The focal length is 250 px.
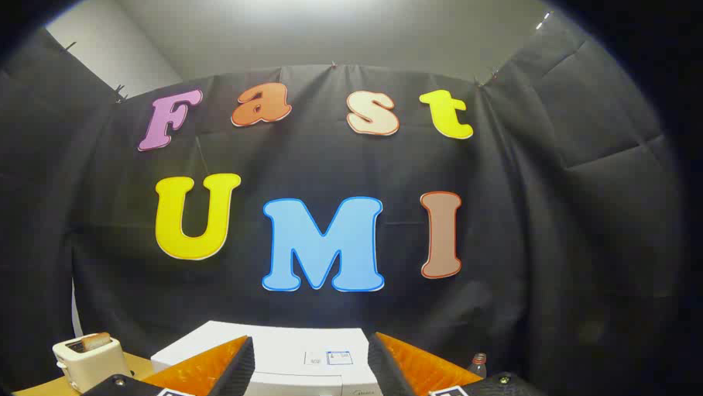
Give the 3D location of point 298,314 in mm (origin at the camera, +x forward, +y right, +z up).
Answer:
(611, -139, -360)

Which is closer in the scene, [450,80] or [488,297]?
[488,297]

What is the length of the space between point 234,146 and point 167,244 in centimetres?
42.9

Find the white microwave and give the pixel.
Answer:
(291, 391)

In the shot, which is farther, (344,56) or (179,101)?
(344,56)

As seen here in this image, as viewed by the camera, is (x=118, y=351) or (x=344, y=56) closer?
(x=118, y=351)

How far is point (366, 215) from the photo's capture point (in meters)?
0.72

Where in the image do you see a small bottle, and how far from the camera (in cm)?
[478,366], 35.9 cm

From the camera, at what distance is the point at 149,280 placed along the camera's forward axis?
575mm

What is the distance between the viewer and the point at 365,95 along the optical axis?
900 millimetres

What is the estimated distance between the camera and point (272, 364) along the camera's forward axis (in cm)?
31.7

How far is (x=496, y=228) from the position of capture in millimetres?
751

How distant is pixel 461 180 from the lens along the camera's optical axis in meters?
0.80

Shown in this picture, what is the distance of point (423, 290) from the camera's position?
2.207 feet

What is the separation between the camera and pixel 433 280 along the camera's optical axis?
0.69 metres

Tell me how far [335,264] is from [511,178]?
0.74 metres

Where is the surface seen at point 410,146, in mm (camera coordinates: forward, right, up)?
(827, 201, 200)

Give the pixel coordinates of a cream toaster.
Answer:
(88, 361)

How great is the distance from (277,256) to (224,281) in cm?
18.1

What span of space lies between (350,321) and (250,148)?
68.1 centimetres
